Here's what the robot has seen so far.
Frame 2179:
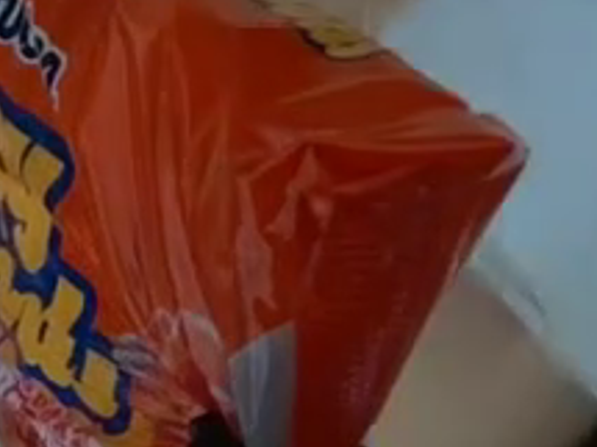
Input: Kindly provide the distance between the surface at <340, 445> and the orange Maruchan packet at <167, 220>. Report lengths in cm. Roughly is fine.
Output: Roughly 3 centimetres in a straight line.
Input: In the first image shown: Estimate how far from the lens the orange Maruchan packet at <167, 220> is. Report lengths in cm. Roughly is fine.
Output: It's about 10 centimetres away.
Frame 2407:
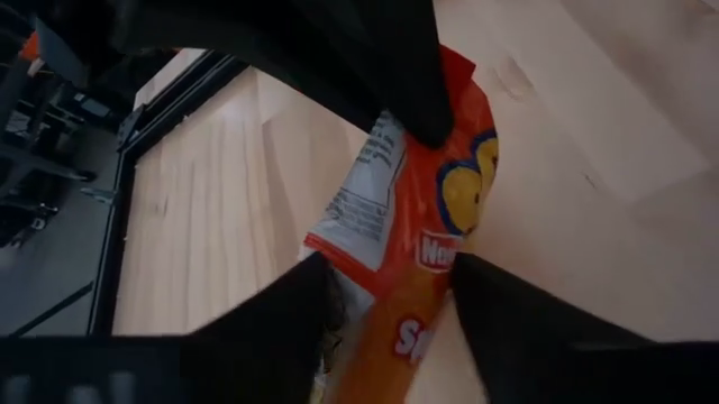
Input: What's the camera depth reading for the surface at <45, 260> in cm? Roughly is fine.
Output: Around 278 centimetres.
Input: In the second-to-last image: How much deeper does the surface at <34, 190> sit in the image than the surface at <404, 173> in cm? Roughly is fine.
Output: By about 4 centimetres.
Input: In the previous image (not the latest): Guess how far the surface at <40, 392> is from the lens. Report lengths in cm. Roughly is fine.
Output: Somewhere near 13 centimetres.
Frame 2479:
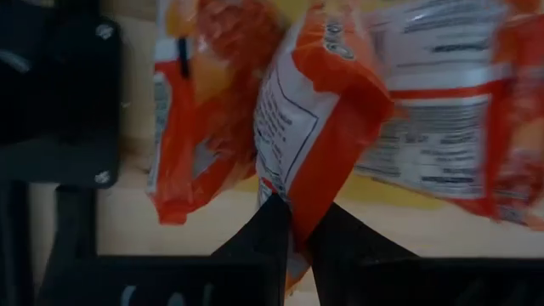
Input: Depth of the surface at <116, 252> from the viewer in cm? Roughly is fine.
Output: 26 centimetres.
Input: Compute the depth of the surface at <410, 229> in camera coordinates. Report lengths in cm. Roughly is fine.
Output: About 29 centimetres from the camera.
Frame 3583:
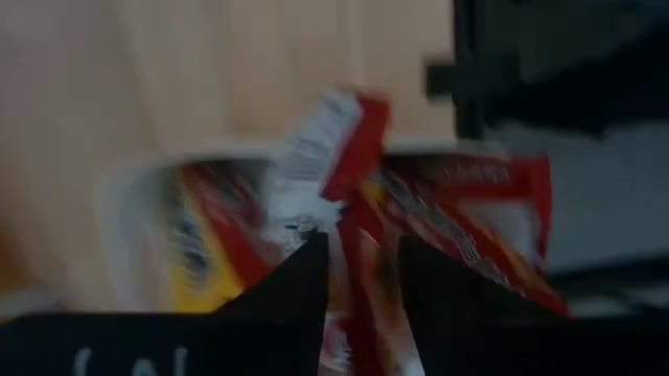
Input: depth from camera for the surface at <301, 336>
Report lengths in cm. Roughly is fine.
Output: That's 6 centimetres.
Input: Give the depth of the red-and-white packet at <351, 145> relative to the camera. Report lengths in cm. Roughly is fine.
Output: I'd say 15 centimetres.
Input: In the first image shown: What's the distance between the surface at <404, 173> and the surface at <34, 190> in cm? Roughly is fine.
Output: I get 6 centimetres.
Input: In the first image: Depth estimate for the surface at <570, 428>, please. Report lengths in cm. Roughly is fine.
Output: I'd say 34 centimetres.
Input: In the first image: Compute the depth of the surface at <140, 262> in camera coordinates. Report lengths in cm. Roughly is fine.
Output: Close to 10 centimetres.
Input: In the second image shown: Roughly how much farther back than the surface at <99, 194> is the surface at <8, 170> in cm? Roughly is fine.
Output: Depth difference is 232 centimetres.
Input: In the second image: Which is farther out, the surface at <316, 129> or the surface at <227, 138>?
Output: The surface at <227, 138> is farther.
